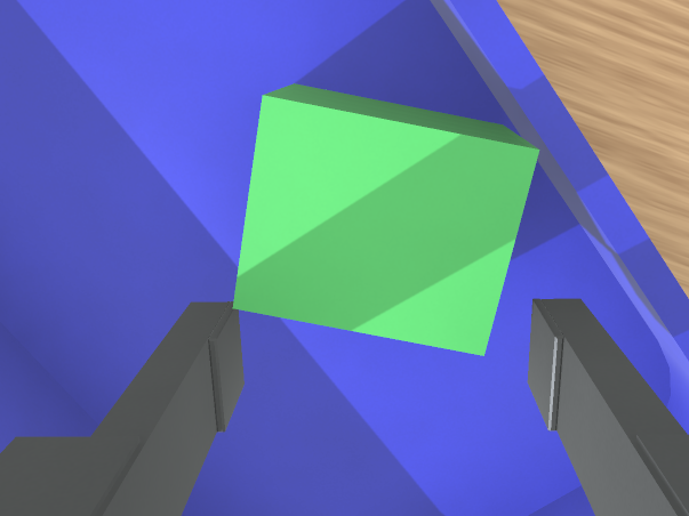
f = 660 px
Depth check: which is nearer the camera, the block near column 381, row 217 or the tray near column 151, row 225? The block.
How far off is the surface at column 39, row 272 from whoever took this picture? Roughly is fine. Approx. 21 cm.
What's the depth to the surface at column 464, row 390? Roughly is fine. Approx. 21 cm.
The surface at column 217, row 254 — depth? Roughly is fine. Approx. 20 cm.
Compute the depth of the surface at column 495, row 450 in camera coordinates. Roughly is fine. Approx. 21 cm.
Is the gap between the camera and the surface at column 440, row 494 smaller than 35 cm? Yes.
